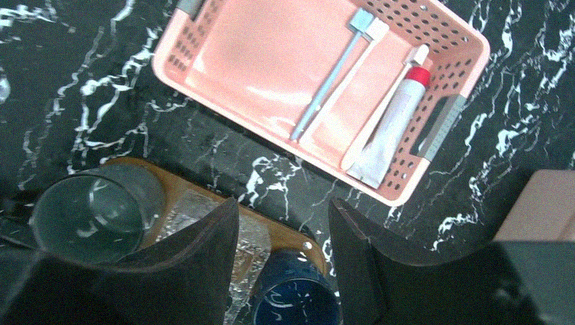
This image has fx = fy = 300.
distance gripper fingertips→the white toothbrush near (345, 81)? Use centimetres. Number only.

26.6

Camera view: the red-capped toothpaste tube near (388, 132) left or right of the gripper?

right

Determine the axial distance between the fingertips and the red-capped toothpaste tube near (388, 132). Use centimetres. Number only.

18.4

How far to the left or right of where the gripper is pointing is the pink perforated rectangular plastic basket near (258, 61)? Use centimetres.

left 2.5

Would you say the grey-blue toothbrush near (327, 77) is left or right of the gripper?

right

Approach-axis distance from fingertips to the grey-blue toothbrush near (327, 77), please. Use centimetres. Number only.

23.8

